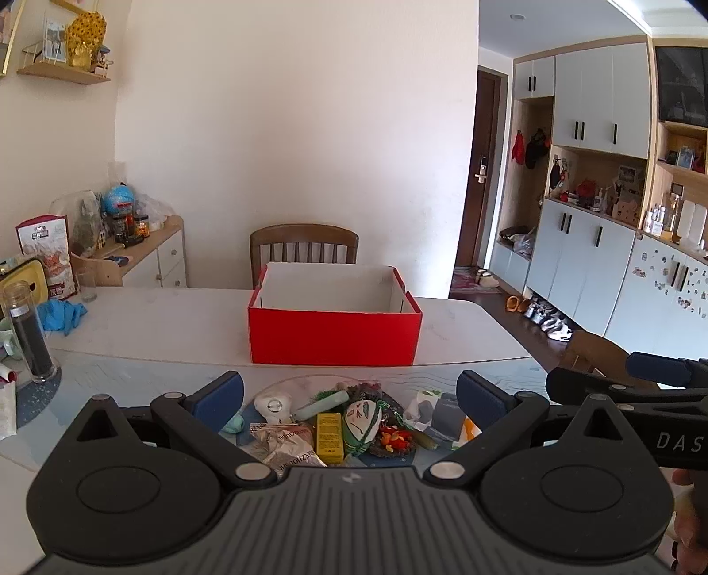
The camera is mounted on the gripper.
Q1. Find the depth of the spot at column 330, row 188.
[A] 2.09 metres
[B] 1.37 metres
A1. B

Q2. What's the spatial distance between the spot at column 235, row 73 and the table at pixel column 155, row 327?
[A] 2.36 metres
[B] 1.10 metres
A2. B

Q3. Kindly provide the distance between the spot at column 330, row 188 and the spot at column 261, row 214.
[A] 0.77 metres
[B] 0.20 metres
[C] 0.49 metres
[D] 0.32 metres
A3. D

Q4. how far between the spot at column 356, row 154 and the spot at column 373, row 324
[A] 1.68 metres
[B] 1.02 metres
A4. B

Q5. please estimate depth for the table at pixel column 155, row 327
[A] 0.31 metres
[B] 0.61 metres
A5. B

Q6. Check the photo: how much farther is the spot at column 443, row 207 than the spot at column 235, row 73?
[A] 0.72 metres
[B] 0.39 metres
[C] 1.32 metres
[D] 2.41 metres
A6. B

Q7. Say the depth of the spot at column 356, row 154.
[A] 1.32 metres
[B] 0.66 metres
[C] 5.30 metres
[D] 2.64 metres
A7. A

